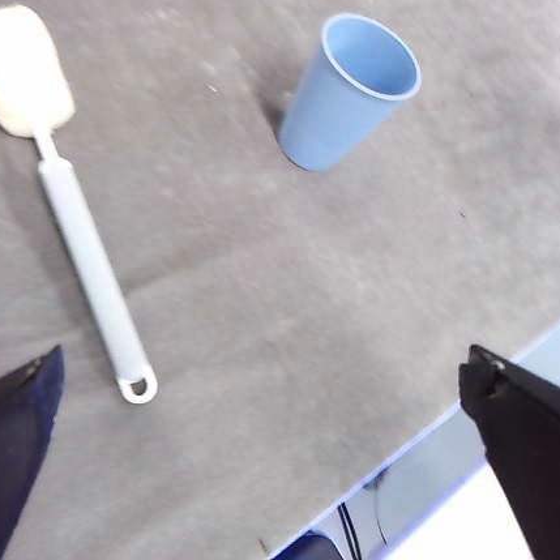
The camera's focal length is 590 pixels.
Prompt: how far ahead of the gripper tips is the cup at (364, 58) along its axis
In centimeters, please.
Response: 36.6 cm

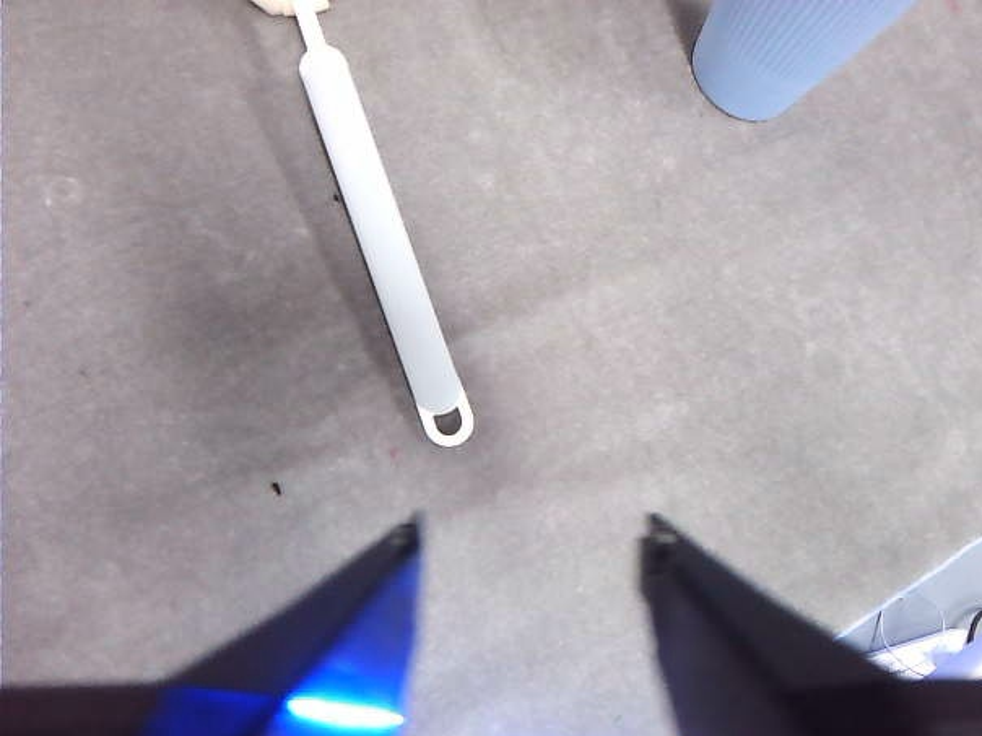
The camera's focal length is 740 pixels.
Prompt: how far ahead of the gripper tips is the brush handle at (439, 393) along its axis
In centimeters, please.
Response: 15.2 cm

